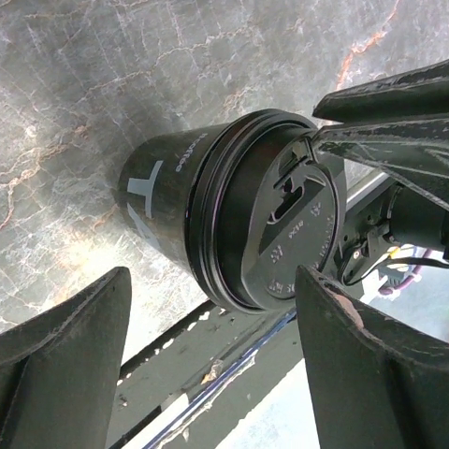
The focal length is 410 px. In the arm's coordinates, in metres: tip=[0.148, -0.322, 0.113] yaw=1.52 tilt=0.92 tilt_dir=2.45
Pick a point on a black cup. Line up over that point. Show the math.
Black cup: at (228, 198)
Going straight down, the gripper lands at: (194, 269)
Gap right in the picture ≈ 0.011 m
Gap up in the picture ≈ 0.028 m
Picture right, in the arm's axes = (cos(yaw), sin(yaw)) = (cos(1.52), sin(1.52)) = (0.051, 0.999)
Picture up, in the arm's axes = (-sin(yaw), cos(yaw)) = (-0.999, 0.051)
Move = gap right × picture right + gap up × picture up = 0.011 × (0.051, 0.999) + 0.028 × (-0.999, 0.051) = (-0.027, 0.012) m
Target = tip + move = (0.148, -0.322) + (-0.027, 0.012) = (0.121, -0.310) m
Length of the move = √((-0.027)² + 0.012²) = 0.030 m
Lined up already (within 0.02 m)? 0.030 ≥ 0.02, so no
